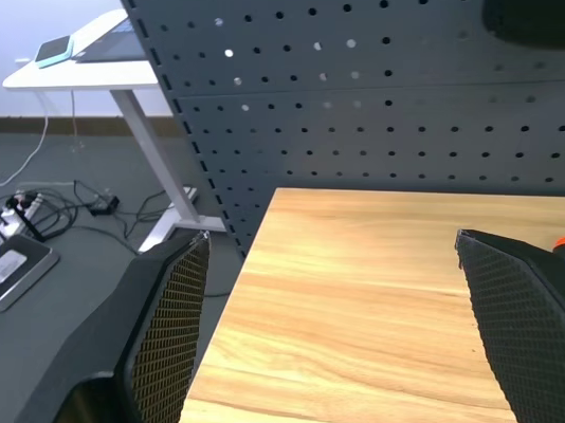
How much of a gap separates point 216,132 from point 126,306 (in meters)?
0.361

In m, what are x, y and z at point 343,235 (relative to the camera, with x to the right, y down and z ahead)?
(0.051, 0.020, 0.349)

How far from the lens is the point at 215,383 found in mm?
286

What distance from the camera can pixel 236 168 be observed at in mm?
443

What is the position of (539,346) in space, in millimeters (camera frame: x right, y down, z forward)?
(44, 23, 69)

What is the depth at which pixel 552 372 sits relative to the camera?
0.066 m

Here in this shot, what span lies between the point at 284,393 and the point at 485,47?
10.45 inches

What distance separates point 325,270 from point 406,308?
70mm

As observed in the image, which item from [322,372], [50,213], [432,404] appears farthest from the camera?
[50,213]

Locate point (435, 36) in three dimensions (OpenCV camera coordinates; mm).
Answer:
(104, -119, 276)

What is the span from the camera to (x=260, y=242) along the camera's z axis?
0.369m

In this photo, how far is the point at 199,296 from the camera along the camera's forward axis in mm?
95

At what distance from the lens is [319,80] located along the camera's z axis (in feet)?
1.093

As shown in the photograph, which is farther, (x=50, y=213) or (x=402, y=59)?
(x=50, y=213)

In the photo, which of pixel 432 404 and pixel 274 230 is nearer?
pixel 432 404

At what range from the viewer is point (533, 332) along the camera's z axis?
0.071 meters

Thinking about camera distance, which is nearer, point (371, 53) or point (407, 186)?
point (371, 53)

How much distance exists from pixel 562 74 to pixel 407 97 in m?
0.104

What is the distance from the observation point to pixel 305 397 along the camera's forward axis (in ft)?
0.873

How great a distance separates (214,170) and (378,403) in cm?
29.7

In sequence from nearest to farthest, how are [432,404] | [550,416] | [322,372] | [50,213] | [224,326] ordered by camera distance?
[550,416], [432,404], [322,372], [224,326], [50,213]

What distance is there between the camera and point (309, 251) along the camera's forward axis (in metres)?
0.346
